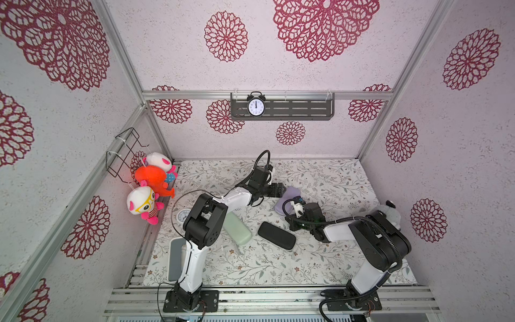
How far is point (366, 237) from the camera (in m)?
0.501
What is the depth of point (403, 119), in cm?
92.1
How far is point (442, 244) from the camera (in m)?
0.736
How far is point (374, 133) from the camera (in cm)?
111.3
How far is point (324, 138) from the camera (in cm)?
117.3
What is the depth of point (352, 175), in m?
1.169
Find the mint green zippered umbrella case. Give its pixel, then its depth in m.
(240, 233), 0.910 m
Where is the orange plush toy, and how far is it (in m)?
(149, 175), 0.916 m
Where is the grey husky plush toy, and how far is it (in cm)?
(389, 208), 77.7 cm
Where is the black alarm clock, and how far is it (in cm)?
(256, 107), 92.0 cm
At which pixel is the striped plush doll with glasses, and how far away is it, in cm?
(141, 200), 81.3 cm
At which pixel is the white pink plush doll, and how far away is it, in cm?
(155, 159), 96.1 cm
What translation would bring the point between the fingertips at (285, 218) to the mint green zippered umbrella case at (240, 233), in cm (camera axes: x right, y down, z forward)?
-21.3, 5.6, -6.2
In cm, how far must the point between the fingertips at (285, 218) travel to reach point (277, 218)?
3.9
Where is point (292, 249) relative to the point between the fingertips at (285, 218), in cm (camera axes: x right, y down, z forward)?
1.5, 11.8, -10.5
